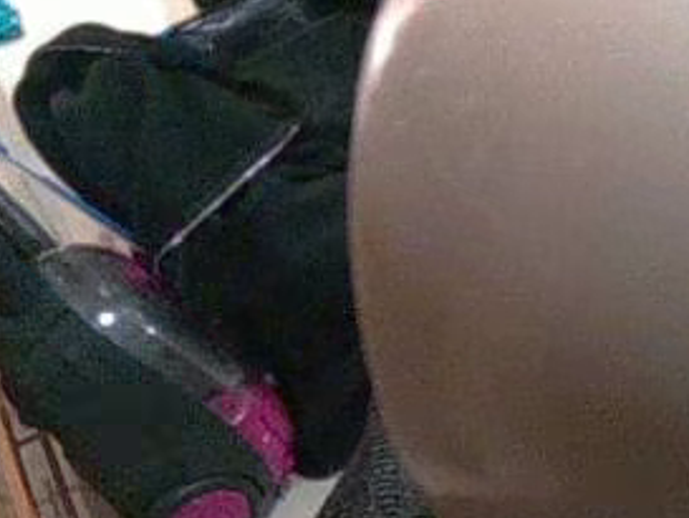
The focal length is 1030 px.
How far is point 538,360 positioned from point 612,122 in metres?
0.013

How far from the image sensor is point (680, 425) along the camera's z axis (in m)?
0.052

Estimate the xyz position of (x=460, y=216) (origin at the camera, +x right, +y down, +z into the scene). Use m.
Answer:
(0.006, -0.002, 0.055)

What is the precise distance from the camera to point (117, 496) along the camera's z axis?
0.919m

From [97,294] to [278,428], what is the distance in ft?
0.681

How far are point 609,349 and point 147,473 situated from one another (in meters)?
0.897

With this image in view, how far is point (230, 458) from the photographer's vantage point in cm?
94.2

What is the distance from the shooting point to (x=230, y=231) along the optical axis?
0.890m

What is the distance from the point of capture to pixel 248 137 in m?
0.930

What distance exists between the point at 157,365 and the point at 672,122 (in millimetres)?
867

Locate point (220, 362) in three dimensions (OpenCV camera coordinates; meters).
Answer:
(-0.105, 0.091, 0.928)

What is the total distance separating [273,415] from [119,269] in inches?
7.51

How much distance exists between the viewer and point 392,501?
6.6 centimetres

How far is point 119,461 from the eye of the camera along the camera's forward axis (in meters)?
0.903

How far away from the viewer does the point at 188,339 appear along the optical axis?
3.000ft

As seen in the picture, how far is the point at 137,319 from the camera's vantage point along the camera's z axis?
0.901 m

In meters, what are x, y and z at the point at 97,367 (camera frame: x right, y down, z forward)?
(-0.197, 0.089, 0.875)
